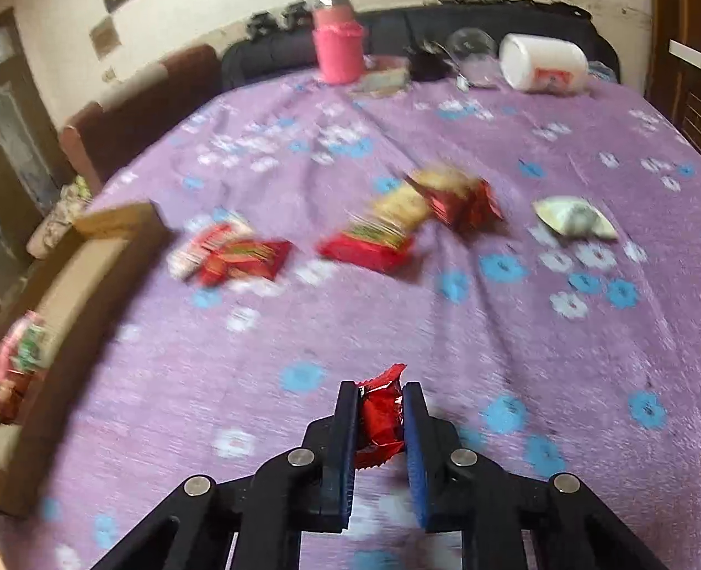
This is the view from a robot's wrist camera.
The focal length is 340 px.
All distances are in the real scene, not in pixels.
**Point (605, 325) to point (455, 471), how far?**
13.7 cm

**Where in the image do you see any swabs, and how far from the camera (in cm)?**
Not visible

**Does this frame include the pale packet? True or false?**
True

